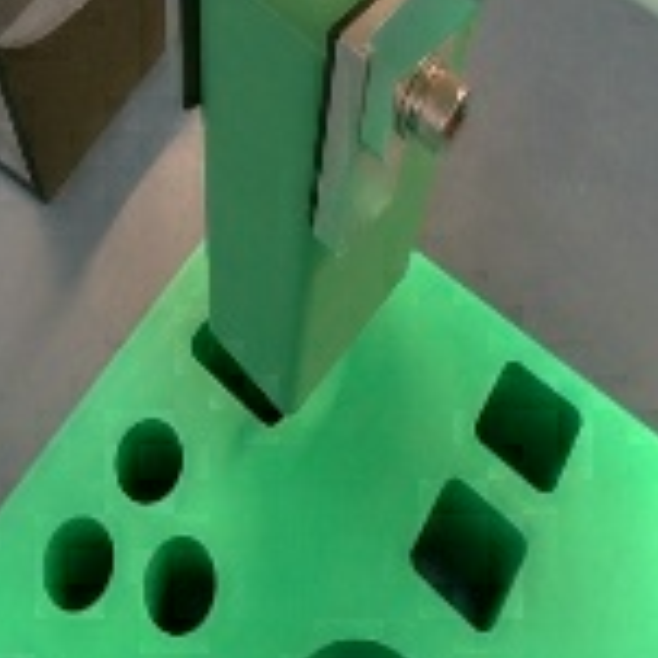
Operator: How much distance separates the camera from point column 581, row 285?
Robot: approximately 12.5 inches
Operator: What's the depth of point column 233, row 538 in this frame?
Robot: approximately 8.2 inches
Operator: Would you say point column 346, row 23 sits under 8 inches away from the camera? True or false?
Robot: true
